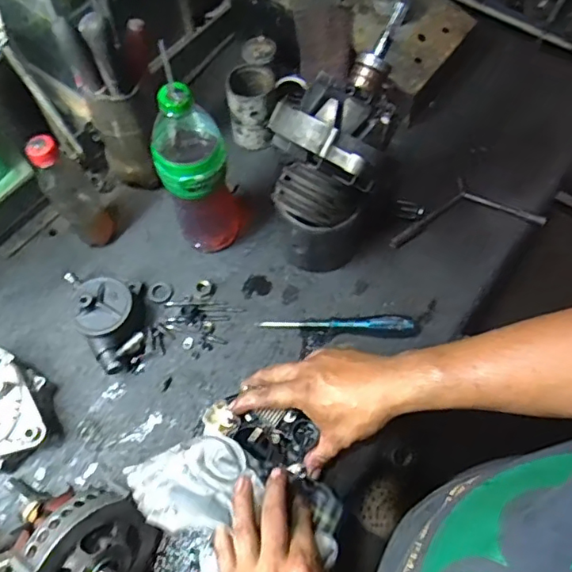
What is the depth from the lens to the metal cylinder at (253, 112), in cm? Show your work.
Edge pixels: (252, 64), (248, 150)
Physical span across the view ~ 12.6 cm
Span in the image = sqrt((252 - 248)**2 + (150 - 64)**2) = 86 px
Focal length ~ 550 px
Distance = focal length * physical span / span in the image = 550 * 12.6 / 86 = 80.6 cm
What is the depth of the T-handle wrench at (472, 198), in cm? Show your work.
Edge pixels: (390, 243), (546, 218)
Physical span across the view ~ 22.5 cm
Span in the image = sqrt((546 - 390)**2 + (243 - 218)**2) = 158 px
Distance = focal length * physical span / span in the image = 550 * 22.5 / 158 = 78.3 cm
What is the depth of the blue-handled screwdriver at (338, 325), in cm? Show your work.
Edge pixels: (258, 326), (418, 326)
Physical span across the view ~ 20.5 cm
Span in the image = 418 - 258 = 160 px
Distance = focal length * physical span / span in the image = 550 * 20.5 / 160 = 70.5 cm
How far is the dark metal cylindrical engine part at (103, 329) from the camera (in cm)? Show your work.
Edge pixels: (106, 276), (107, 374)
Physical span across the view ~ 12.3 cm
Span in the image = sqrt((107 - 106)**2 + (374 - 276)**2) = 98 px
Distance = focal length * physical span / span in the image = 550 * 12.3 / 98 = 69.0 cm
